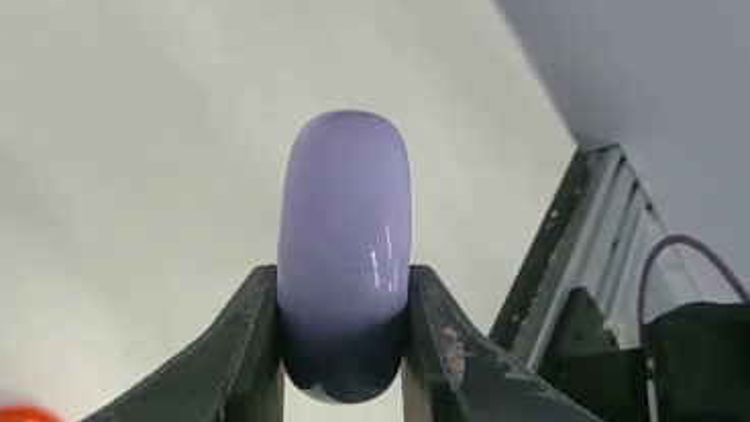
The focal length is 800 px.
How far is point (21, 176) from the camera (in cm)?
31.8
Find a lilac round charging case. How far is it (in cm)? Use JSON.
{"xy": [345, 239], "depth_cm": 11.4}
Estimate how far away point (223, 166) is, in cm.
40.0
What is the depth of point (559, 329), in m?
0.585
